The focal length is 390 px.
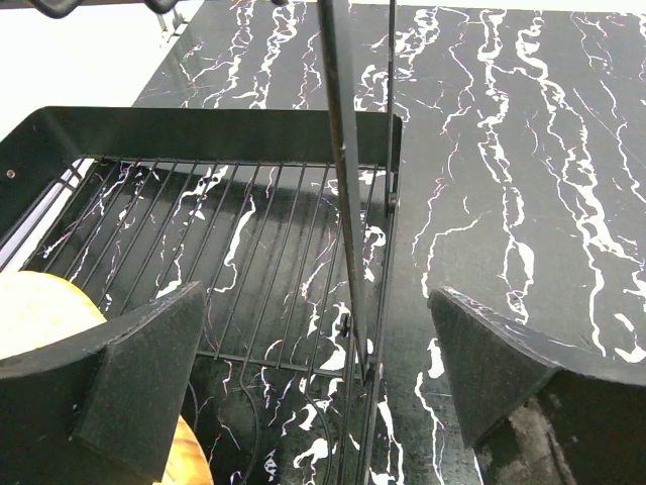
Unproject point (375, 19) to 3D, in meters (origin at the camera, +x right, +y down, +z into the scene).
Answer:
(0.058, -0.255, 0.440)

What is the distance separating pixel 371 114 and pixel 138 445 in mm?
215

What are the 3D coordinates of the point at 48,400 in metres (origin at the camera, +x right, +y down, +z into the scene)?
(-0.044, 0.025, 0.063)

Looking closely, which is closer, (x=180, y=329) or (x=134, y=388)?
(x=134, y=388)

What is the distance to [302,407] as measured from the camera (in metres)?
0.213

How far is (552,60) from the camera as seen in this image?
38.2 cm

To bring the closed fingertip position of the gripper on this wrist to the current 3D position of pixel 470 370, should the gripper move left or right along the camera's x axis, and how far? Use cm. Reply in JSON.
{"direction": "right", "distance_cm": 4.4}

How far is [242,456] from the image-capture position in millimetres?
201

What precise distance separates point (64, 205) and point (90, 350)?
27.8 cm

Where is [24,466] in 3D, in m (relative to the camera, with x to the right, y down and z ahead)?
(-0.048, 0.035, 0.062)

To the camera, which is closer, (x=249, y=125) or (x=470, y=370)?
(x=470, y=370)

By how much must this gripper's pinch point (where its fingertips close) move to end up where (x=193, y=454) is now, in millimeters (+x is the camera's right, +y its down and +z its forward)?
(-51, 65, 9)

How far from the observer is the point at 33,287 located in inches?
7.55

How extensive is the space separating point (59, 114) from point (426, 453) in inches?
13.59

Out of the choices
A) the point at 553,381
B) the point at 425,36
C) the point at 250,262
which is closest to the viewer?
the point at 553,381

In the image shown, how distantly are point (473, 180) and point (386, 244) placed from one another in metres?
0.092

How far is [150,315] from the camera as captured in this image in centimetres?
10.5

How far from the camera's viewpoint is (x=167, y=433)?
11.5cm

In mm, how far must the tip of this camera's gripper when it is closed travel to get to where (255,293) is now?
113

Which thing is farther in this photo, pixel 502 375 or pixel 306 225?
pixel 306 225

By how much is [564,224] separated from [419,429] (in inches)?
6.92

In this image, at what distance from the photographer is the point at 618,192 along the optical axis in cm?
28.6

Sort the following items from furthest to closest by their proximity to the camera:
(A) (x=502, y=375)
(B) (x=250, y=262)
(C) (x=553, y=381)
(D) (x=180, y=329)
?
(B) (x=250, y=262) > (D) (x=180, y=329) > (A) (x=502, y=375) > (C) (x=553, y=381)

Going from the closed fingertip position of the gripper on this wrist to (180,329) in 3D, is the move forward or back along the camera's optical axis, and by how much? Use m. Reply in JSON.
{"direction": "back", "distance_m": 0.026}

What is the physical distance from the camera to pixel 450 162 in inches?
12.25

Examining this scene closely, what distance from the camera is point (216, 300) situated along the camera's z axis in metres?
0.252
